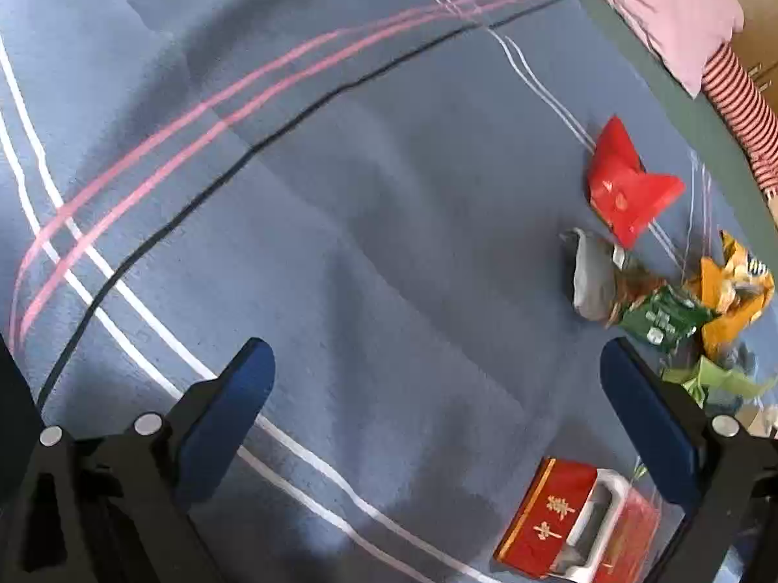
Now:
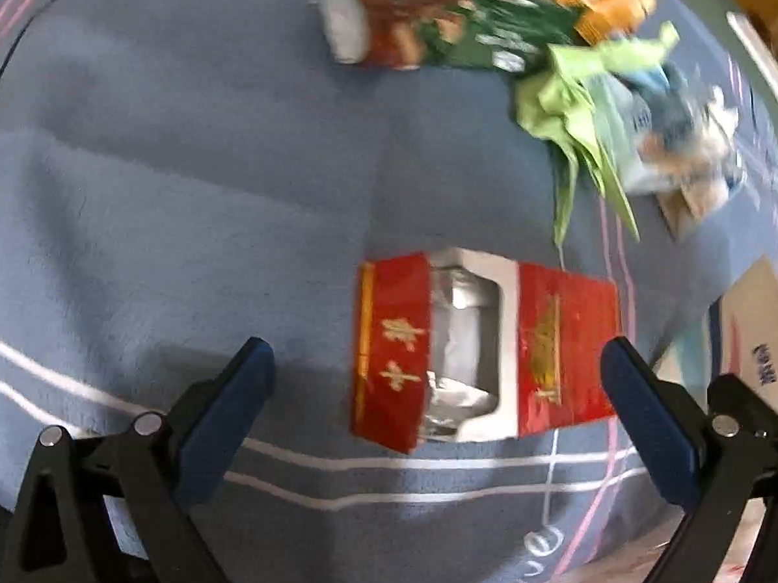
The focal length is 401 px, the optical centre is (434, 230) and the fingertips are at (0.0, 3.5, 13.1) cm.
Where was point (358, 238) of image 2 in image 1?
[546, 439]
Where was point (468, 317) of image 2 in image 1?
[589, 509]
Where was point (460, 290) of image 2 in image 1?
[597, 493]
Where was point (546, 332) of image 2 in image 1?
[620, 528]
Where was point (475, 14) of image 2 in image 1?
[654, 297]
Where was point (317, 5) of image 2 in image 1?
[568, 247]
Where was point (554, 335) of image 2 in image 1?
[623, 531]
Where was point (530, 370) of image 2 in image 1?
[609, 549]
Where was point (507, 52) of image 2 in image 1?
[656, 329]
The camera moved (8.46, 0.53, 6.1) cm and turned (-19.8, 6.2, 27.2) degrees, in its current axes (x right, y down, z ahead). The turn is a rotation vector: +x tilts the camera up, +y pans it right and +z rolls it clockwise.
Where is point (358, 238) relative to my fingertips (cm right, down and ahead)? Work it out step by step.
Match in image 1: (546, 439)
Lens distortion: too large to triangulate
Estimated depth: about 13.8 cm
Right of the camera = (x - centre x) * depth / focal length = (358 - 434) * 13.8 / 401 = -2.6 cm
Down from the camera = (y - centre y) * depth / focal length = (238 - 230) * 13.8 / 401 = 0.3 cm
From the fingertips = (right, down, depth) - fingertips = (-2.6, 0.3, 13.8) - (0.0, 3.5, 13.1) = (-2.6, -3.2, 0.7) cm
Between the fingers? no
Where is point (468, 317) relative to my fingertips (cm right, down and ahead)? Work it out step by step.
Match in image 1: (589, 509)
Lens distortion: too large to triangulate
Estimated depth: about 11.6 cm
Right of the camera = (x - centre x) * depth / focal length = (468 - 434) * 11.6 / 401 = 1.0 cm
Down from the camera = (y - centre y) * depth / focal length = (317 - 230) * 11.6 / 401 = 2.5 cm
From the fingertips = (right, down, depth) - fingertips = (1.0, 2.5, 11.6) - (0.0, 3.5, 13.1) = (1.0, -1.0, -1.5) cm
Between the fingers? maybe
